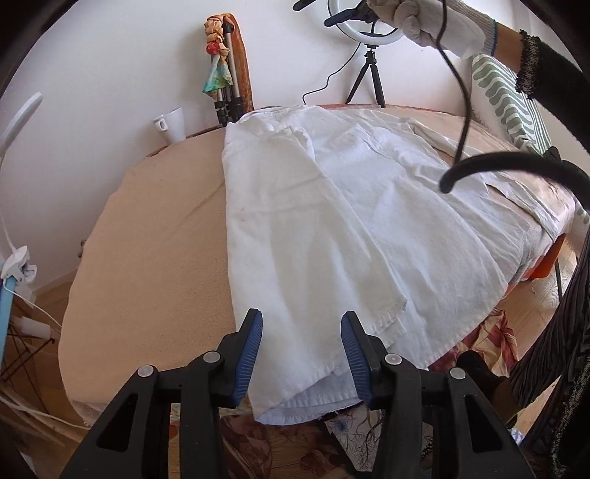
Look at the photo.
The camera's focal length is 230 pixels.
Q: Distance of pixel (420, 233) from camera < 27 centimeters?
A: Yep.
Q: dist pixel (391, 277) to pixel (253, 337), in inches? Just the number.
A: 4.0
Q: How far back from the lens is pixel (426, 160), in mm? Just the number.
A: 276
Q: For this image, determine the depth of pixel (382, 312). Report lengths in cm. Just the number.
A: 13.4
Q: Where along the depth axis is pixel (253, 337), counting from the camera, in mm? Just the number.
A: 98
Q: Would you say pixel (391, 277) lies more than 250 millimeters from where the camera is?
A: Nope.
